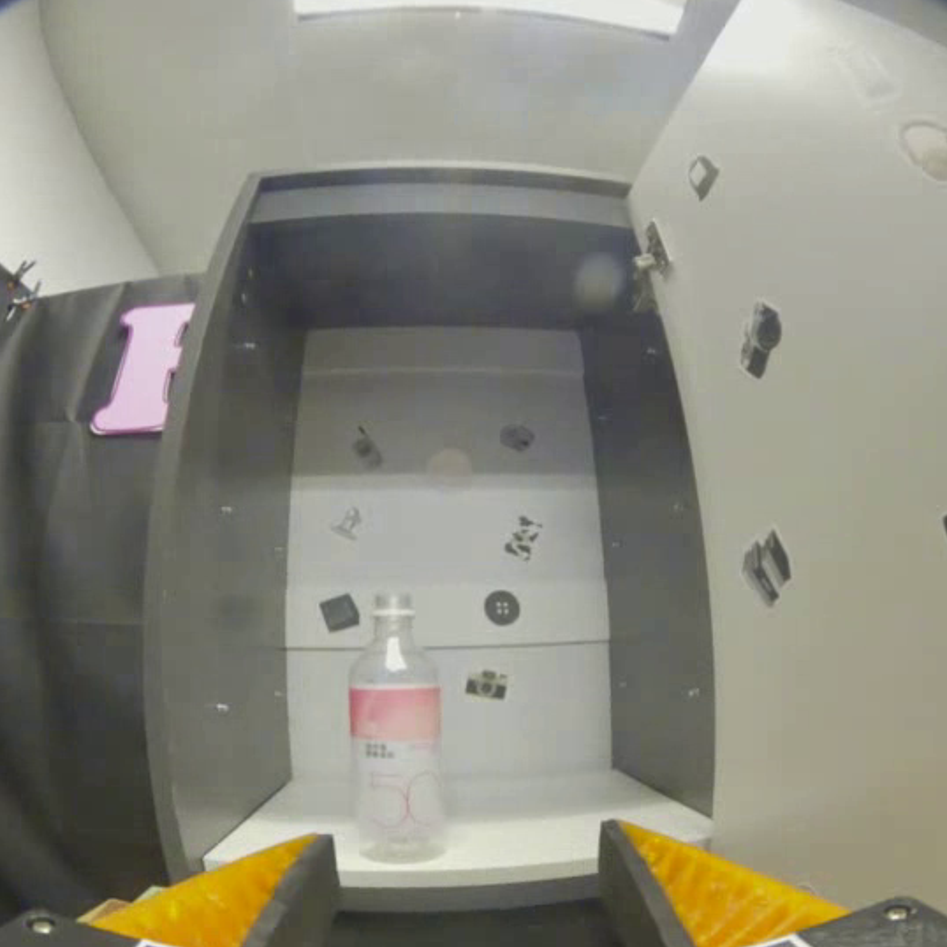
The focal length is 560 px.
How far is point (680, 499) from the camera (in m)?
0.430
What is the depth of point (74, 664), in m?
0.736
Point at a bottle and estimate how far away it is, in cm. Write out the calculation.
Location: (396, 676)
Opposite edges: (349, 729), (439, 725)
Apparent size = √((439 − 349)² + (729 − 725)²) = 90 px
Physical size ≈ 5.9 cm
Distance = focal length × physical size / apparent size = 560 × 5.9 / 90 = 36.7 cm
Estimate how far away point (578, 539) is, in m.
0.656
